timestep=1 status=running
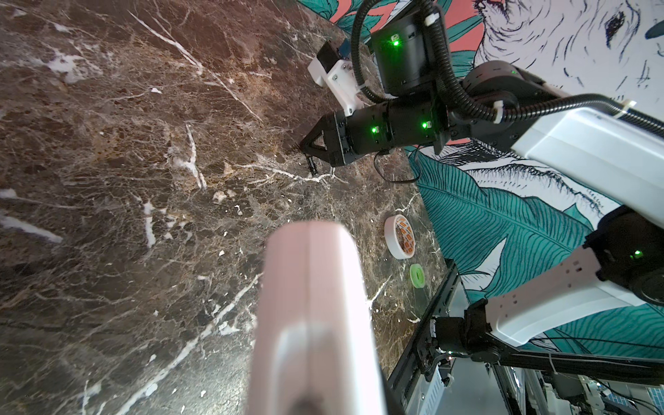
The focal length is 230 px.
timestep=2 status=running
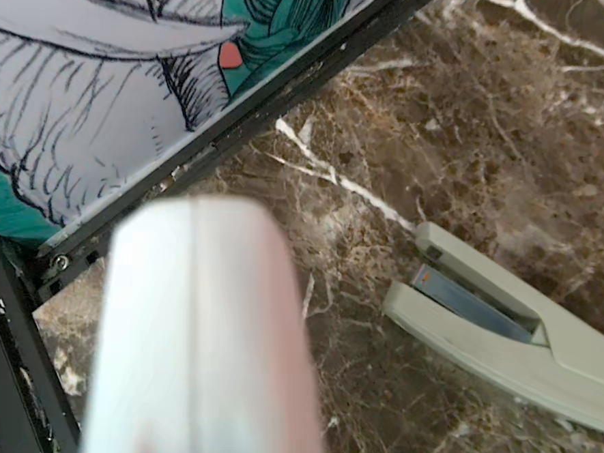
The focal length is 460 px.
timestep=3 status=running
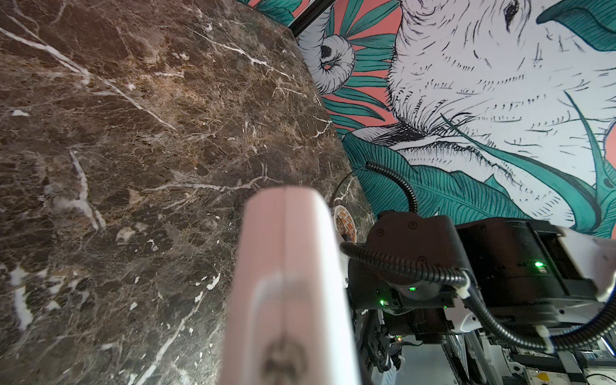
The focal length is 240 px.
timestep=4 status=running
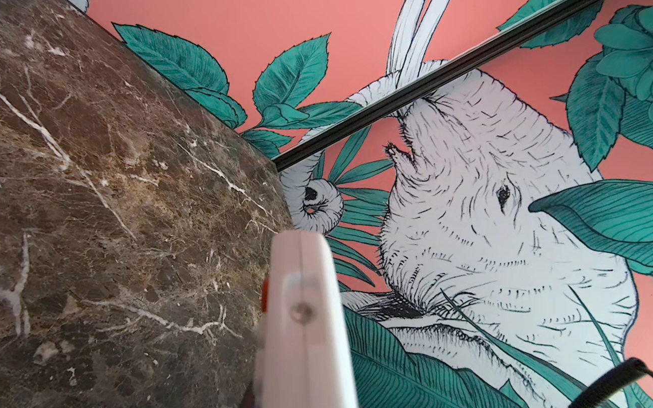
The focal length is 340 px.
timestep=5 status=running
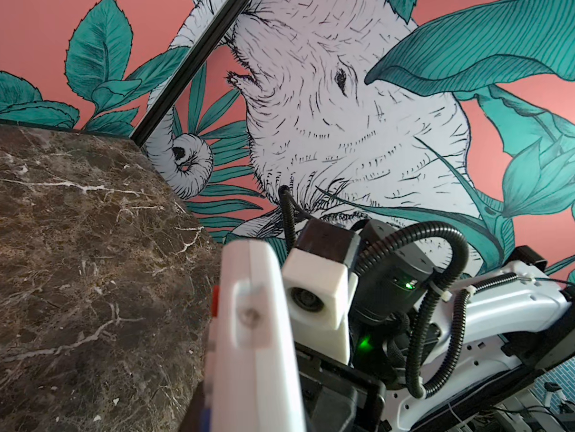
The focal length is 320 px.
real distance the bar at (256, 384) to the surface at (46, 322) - 40.2 cm
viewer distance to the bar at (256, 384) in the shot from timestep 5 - 5.6 cm
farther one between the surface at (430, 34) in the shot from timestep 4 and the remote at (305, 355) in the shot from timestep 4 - the surface at (430, 34) in the shot from timestep 4
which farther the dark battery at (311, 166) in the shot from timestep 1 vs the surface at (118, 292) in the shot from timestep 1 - the dark battery at (311, 166) in the shot from timestep 1
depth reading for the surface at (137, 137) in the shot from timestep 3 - 25.0 cm
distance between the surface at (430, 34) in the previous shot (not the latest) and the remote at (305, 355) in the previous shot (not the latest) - 83.5 cm
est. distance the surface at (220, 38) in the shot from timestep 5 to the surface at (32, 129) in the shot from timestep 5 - 49.9 cm
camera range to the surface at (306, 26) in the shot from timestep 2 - 34.7 cm
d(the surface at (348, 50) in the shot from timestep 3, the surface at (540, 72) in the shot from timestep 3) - 47.0 cm
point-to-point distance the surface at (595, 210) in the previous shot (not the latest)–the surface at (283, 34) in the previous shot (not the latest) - 70.3 cm
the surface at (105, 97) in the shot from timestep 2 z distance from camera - 25.6 cm
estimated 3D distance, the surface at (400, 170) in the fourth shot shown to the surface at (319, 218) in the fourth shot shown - 24.0 cm
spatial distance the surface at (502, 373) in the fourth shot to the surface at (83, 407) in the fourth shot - 75.0 cm
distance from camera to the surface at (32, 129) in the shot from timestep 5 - 52.6 cm
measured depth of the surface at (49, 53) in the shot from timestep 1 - 19.5 cm
